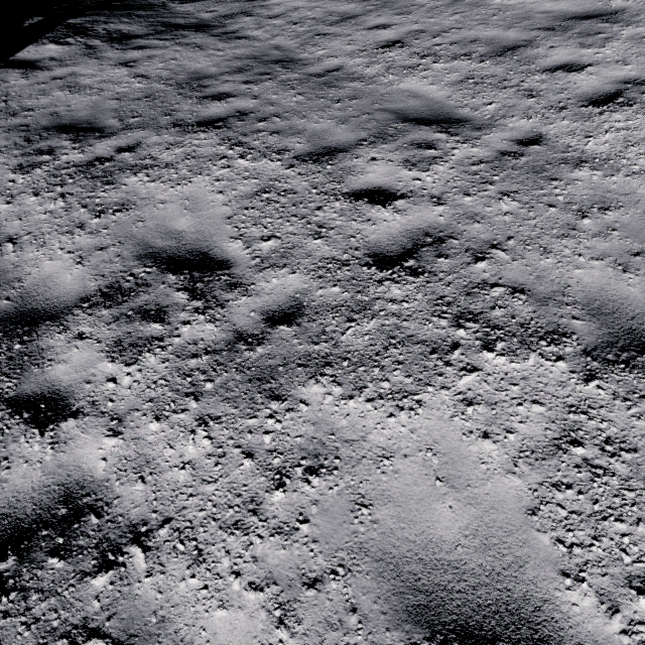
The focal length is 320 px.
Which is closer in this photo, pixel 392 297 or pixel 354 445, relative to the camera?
pixel 354 445

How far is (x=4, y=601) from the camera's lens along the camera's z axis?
87.0 inches

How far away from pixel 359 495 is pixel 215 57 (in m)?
9.10

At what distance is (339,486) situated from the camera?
7.93 ft

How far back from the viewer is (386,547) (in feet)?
7.25

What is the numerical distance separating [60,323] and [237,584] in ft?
10.1

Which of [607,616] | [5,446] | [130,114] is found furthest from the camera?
[130,114]

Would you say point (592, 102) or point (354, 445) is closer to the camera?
point (354, 445)

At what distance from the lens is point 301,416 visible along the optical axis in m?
2.70

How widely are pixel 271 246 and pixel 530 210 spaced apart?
2.99 m

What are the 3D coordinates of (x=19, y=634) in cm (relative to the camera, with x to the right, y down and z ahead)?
(-199, 205, 212)

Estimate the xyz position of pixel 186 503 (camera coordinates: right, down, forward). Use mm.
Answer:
(-1034, 1380, 2461)

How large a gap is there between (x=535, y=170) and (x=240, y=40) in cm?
782

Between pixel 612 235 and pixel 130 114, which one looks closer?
pixel 612 235

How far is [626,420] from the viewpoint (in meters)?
2.45

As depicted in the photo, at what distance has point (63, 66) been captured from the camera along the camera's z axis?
24.1 ft

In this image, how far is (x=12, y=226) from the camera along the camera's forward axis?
4.29 meters

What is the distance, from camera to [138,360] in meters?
3.13

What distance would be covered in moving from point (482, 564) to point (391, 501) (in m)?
0.66

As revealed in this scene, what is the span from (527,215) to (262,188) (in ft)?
10.6

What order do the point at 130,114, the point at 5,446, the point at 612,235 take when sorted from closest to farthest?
the point at 5,446 < the point at 612,235 < the point at 130,114

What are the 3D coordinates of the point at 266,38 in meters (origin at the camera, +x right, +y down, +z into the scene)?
(-1.35, -6.87, 7.80)

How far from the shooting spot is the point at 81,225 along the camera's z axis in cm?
420
